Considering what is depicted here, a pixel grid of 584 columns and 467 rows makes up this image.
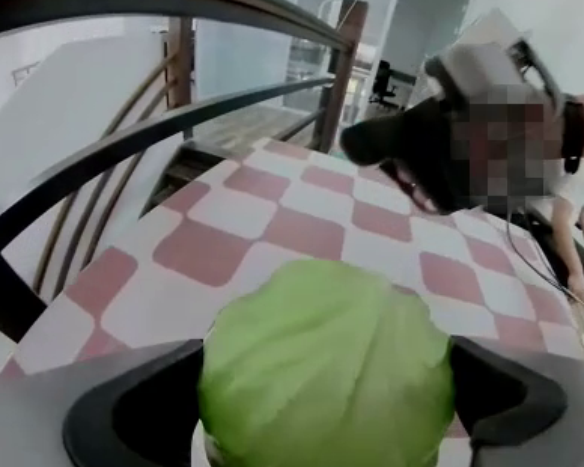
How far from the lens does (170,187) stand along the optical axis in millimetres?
2057

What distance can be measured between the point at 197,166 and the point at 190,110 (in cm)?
195.6

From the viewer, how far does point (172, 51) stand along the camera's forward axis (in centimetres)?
153.9

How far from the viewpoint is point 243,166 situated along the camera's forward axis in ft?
1.101

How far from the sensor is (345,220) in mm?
271

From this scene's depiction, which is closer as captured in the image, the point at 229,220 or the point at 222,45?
the point at 229,220

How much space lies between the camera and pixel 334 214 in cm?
27.7

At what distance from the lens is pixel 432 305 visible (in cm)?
19.3

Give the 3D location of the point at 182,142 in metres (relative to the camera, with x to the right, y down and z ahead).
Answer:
(-1.106, -0.897, 2.131)

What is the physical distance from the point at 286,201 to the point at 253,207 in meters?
0.043

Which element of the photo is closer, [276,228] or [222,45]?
[276,228]

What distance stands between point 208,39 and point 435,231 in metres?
4.451

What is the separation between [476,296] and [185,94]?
2.480 m

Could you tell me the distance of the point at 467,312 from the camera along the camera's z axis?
18.7 cm

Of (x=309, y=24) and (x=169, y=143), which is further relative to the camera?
(x=169, y=143)

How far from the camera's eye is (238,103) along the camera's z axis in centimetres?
47.8

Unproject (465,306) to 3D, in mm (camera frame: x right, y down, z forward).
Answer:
(182, 80, 192)

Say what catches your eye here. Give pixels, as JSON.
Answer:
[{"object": "round green cabbage", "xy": [322, 377]}]
